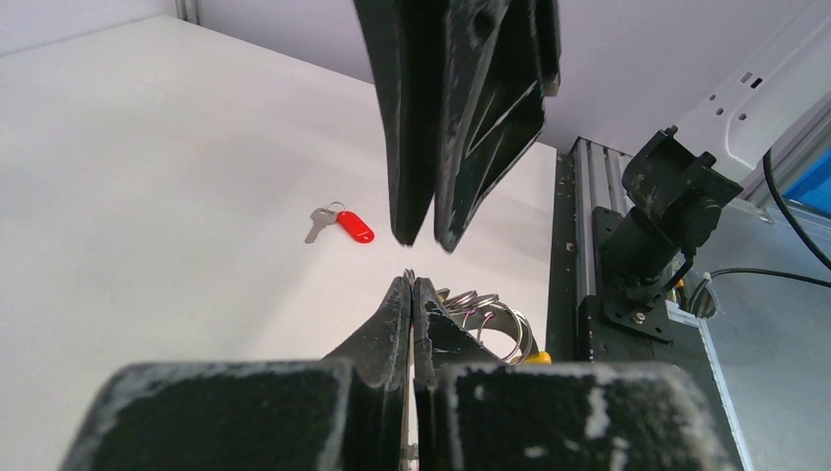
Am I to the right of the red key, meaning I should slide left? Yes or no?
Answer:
yes
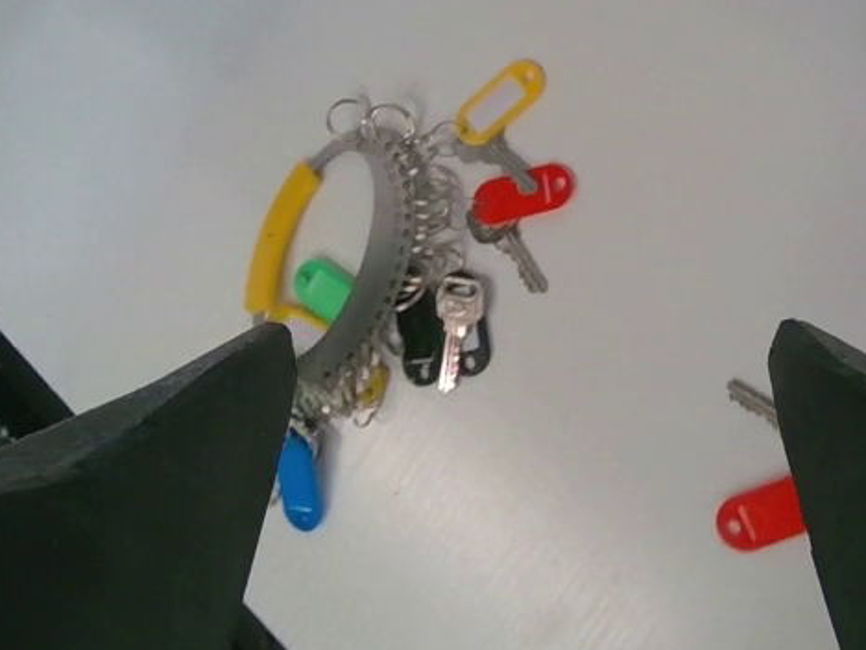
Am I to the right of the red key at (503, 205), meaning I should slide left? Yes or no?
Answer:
yes
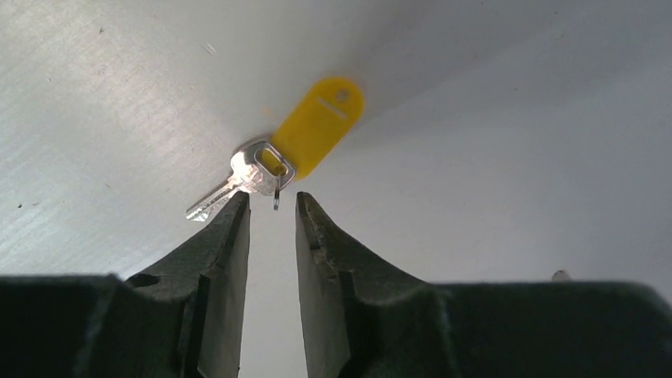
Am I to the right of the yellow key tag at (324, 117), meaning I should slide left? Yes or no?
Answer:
no
